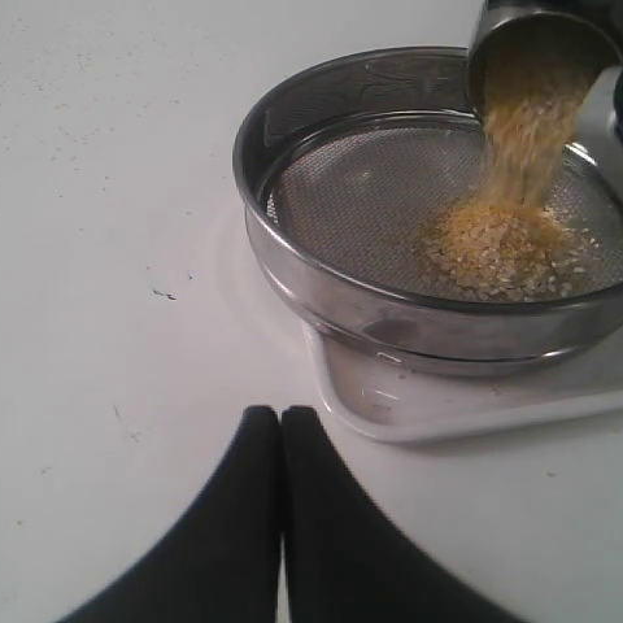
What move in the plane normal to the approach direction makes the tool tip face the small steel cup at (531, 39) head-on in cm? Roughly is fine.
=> right by 10 cm, then up by 7 cm
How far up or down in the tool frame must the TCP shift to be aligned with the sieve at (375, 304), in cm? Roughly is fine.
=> down by 2 cm
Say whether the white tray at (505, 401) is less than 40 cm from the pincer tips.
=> yes
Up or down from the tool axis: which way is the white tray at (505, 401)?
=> down
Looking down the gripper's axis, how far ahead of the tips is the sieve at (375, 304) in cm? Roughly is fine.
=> about 13 cm
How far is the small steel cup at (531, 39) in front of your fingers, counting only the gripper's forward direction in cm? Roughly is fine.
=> about 17 cm
